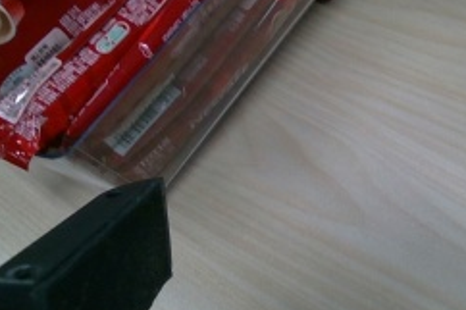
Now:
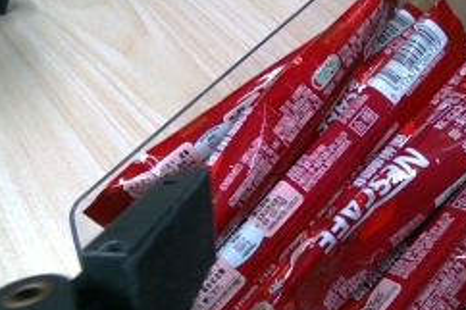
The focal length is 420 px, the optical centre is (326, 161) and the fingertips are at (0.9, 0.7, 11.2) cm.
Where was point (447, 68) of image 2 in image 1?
out of view
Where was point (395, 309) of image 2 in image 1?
[109, 10]
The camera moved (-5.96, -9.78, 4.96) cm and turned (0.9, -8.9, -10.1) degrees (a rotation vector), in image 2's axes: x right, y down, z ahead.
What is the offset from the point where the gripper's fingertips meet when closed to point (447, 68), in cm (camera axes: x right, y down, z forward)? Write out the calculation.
Same point in image 1: out of view, so can't triangulate
Depth ≈ 14.9 cm
Right of the camera = (x − centre x) × depth ÷ focal length = (447 − 326) × 14.9 ÷ 420 = 4.3 cm
Down from the camera = (y − centre y) × depth ÷ focal length = (68 − 161) × 14.9 ÷ 420 = -3.3 cm
Offset = (right, down, depth) − fingertips = (4.3, -3.3, 14.9) − (0.9, 0.7, 11.2) = (3.4, -4.0, 3.7) cm
Between the fingers? no
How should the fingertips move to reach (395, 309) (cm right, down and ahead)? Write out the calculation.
Same point in image 1: (109, 10)
Lens distortion: small
With the camera's turn undone = (109, 10) rotated by (-0.9, 8.9, 10.1) degrees = (213, -2)
Parallax in y = -2 − 309 = -311 px
Pixels from centre = -2 − 161 = -163 px
Depth = (focal length × move down − pixels from centre × move ahead) ÷ parallax = (420 × (-9.78) − (-163) × 4.96) ÷ (-311) = (-4107.6 − (-808.48)) ÷ (-311) = -3299.12 ÷ (-311) = 10.6 cm
Right of the camera = (x − centre x) × depth ÷ focal length = (395 − 326) × 10.6 ÷ 420 = 1.7 cm
Down from the camera = (y − centre y) × depth ÷ focal length = (309 − 161) × 10.6 ÷ 420 = 3.7 cm
Offset = (right, down, depth) − fingertips = (1.7, 3.7, 10.6) − (0.9, 0.7, 11.2) = (0.8, 3.0, -0.6) cm
Between the fingers? no
